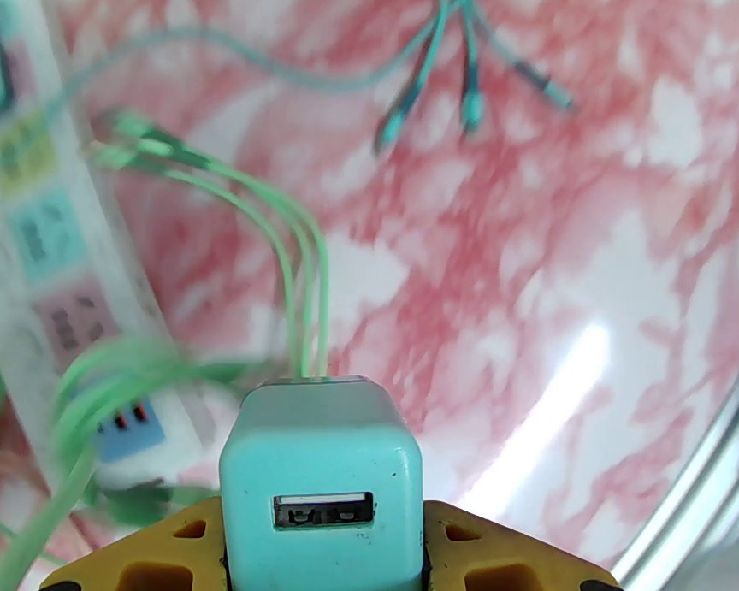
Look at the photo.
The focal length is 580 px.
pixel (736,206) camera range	26.2 cm
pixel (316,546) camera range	6.7 cm
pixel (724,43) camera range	26.5 cm
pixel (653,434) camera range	25.6 cm
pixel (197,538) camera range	7.9 cm
